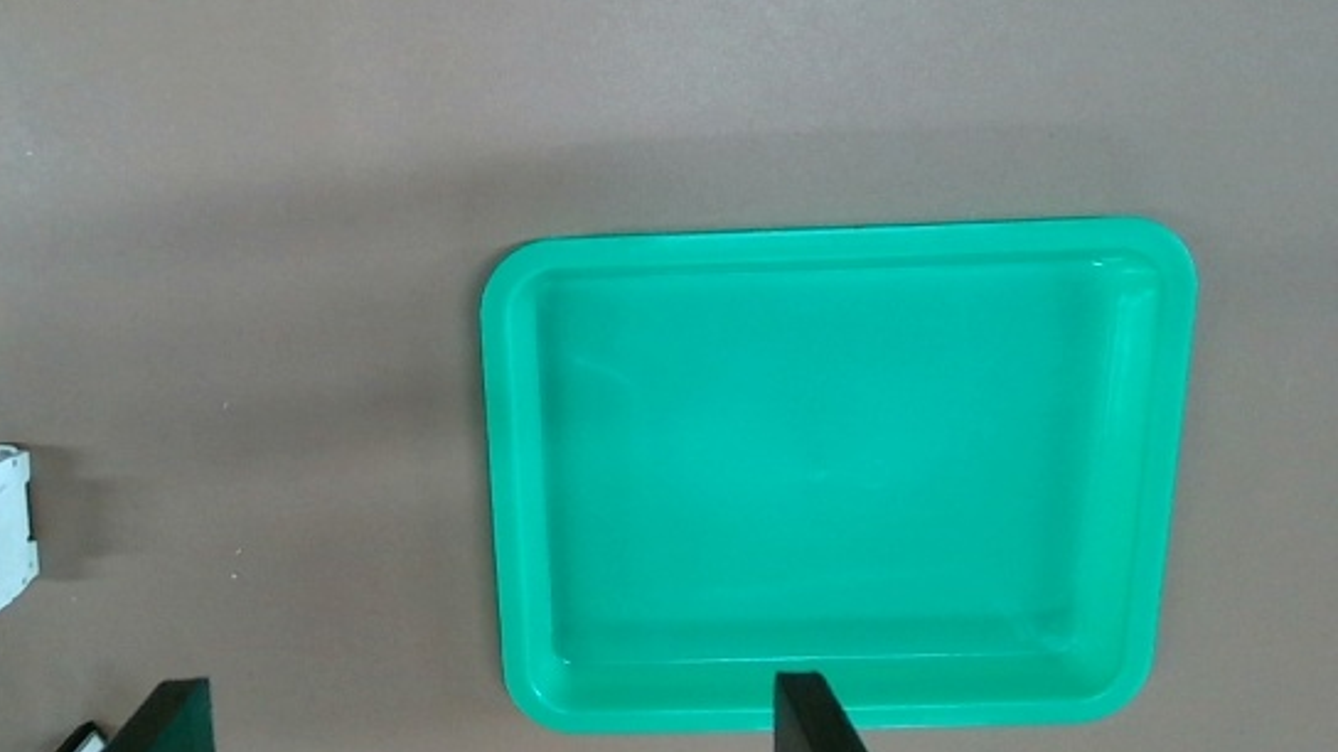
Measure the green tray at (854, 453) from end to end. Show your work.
Physical size ≈ 33.1 cm
Opposite edges: (491, 487), (1175, 467)
Size in pixels = sqrt((1175 - 491)^2 + (487 - 467)^2) = 684 px
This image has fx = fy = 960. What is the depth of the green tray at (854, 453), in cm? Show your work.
Depth = focal length * physical size / size in pixels = 960 * 33.1 / 684 = 46.5 cm
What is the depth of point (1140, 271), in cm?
44.0
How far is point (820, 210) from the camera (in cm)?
45.8
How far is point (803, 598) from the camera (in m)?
0.51
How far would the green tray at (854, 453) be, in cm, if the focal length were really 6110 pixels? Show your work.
Depth = focal length * physical size / size in pixels = 6110 * 33.1 / 684 = 295.7 cm
